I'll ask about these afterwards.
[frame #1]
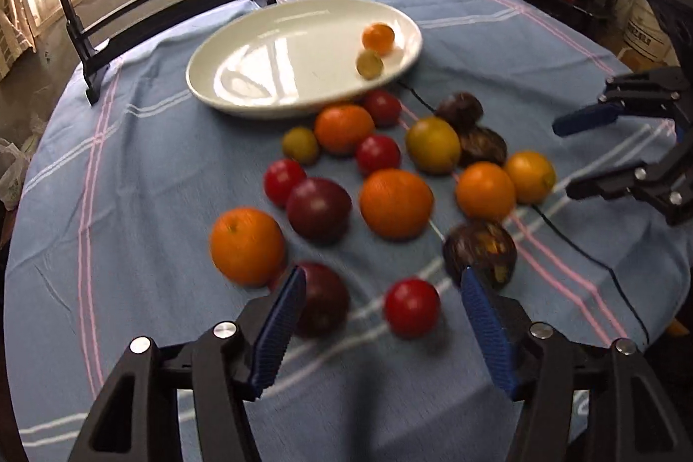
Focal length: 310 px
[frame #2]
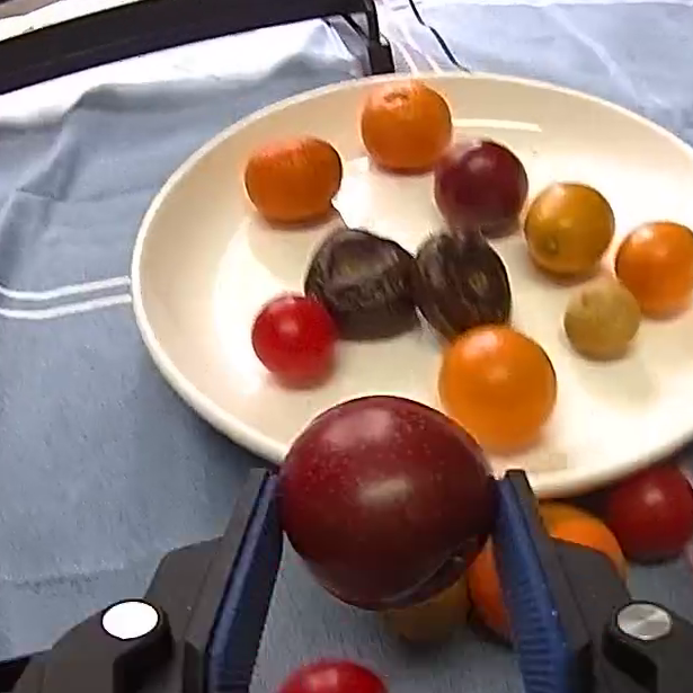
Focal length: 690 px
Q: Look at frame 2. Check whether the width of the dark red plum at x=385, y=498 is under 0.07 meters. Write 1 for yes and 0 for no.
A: 1
